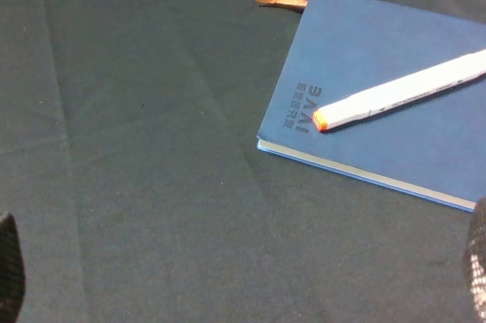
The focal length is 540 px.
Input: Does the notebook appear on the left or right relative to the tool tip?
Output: right
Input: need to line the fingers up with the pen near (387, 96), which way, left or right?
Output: right
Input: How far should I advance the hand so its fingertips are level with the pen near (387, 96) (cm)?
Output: 25.3
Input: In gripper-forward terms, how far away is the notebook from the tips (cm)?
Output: 23.0
